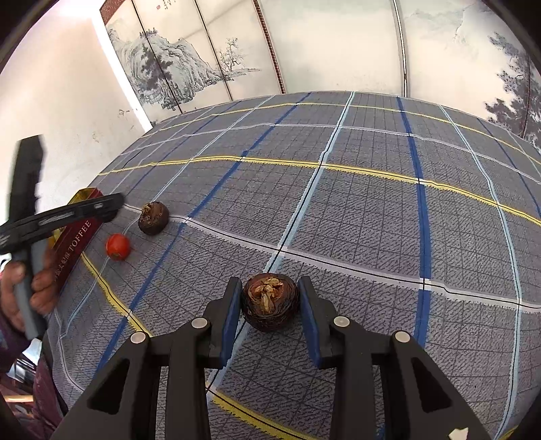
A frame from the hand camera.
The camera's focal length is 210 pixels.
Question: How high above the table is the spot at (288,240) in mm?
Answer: 0

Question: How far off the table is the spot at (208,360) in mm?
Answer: 55

